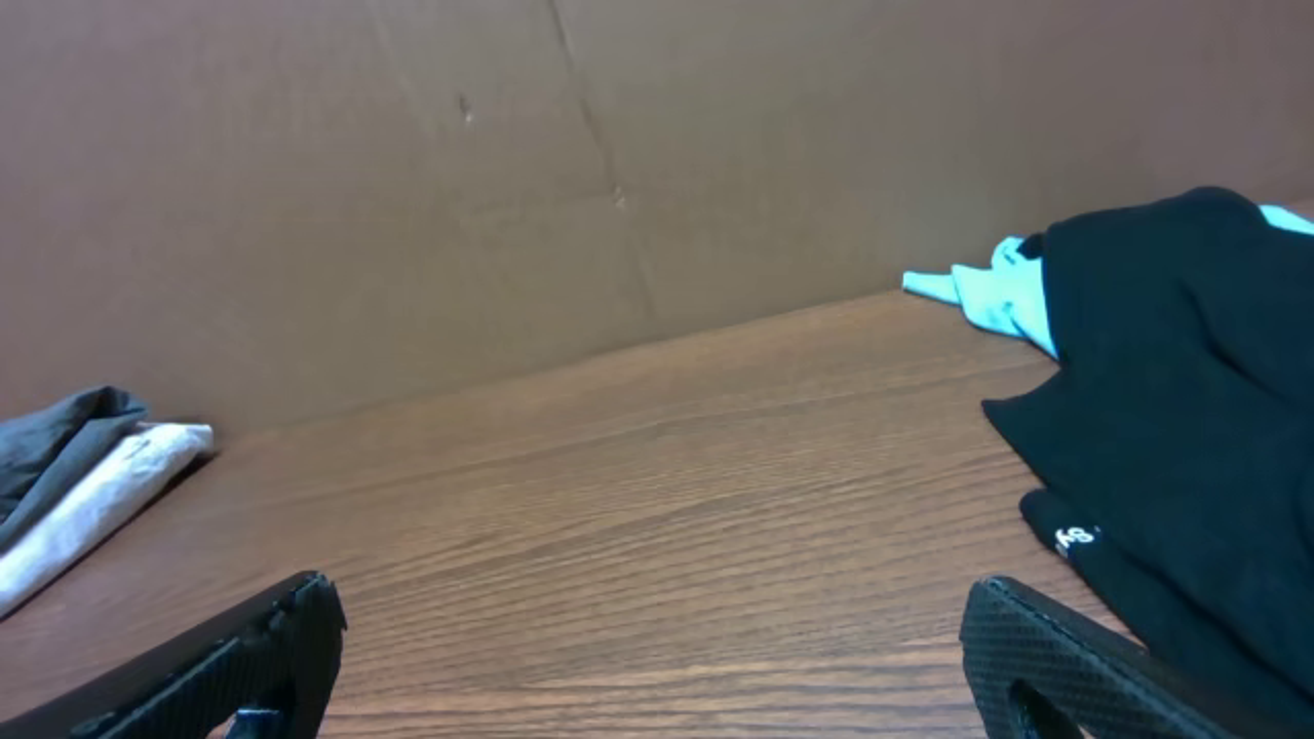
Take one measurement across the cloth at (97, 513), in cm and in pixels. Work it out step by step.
Physical span ≈ 5.0 cm
Edges: (74, 486), (111, 530)
Span in the image = √((111 - 74)² + (530 - 486)²) = 57 px
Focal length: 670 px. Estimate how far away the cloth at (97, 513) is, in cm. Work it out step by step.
Distance from the camera = focal length × physical span / span in the image = 670 × 5.0 / 57 = 58.8 cm
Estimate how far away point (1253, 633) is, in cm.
23.4
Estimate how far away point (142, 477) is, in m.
0.640
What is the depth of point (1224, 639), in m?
0.243
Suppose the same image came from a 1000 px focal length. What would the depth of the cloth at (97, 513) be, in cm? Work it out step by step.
Distance from the camera = focal length × physical span / span in the image = 1000 × 5.0 / 57 = 87.7 cm
